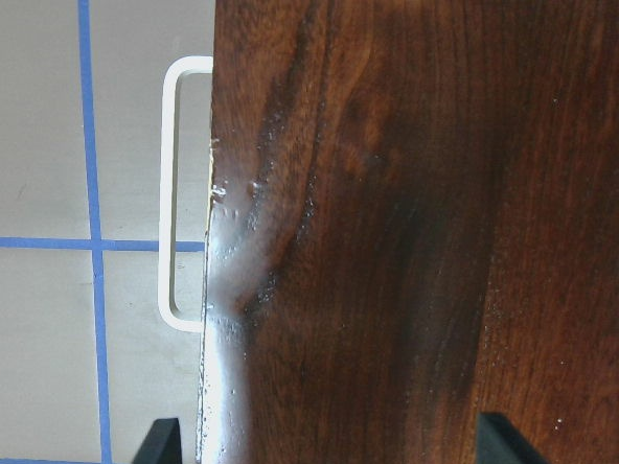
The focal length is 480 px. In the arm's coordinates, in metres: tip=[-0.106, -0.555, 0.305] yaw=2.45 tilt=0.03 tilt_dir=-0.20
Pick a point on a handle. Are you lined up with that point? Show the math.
Handle: pixel (190, 65)
Going straight down, the gripper lands at: (316, 337)
Error right in the picture ≈ -0.070 m
Error up in the picture ≈ 0.150 m
Picture right, in the arm's axes = (cos(yaw), sin(yaw)) = (cos(2.45), sin(2.45)) = (-0.770, 0.638)
Picture up, in the arm's axes = (-sin(yaw), cos(yaw)) = (-0.638, -0.770)
Move = error right × picture right + error up × picture up = -0.070 × (-0.770, 0.638) + 0.150 × (-0.638, -0.770) = (-0.042, -0.160) m
New position = tip + move = (-0.106, -0.555) + (-0.042, -0.160) = (-0.148, -0.715) m
Distance to move = √((-0.042)² + (-0.160)²) = 0.165 m
Lined up (within 0.02 m)? 0.165 ≥ 0.02, so no
